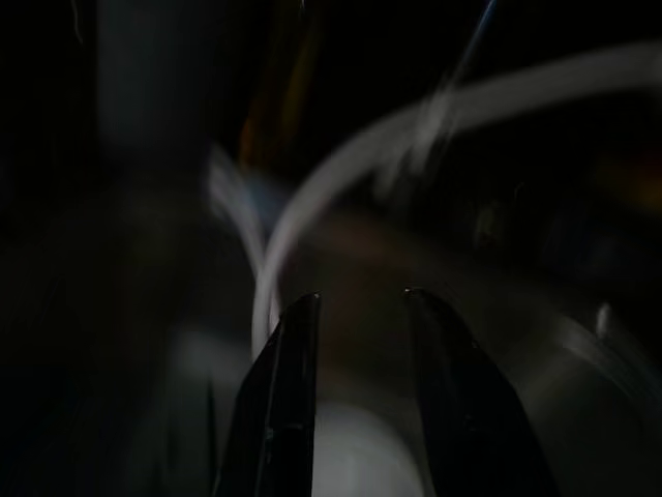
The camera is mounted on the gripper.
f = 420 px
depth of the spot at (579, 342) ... 42.2 centimeters.
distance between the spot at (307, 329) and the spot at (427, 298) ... 3.3 centimeters.
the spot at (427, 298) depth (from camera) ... 10.1 centimeters.
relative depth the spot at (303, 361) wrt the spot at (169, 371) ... -36.1 centimeters.
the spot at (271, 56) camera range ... 38.3 centimeters.
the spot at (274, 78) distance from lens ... 39.2 centimeters.
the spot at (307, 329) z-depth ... 8.5 centimeters.
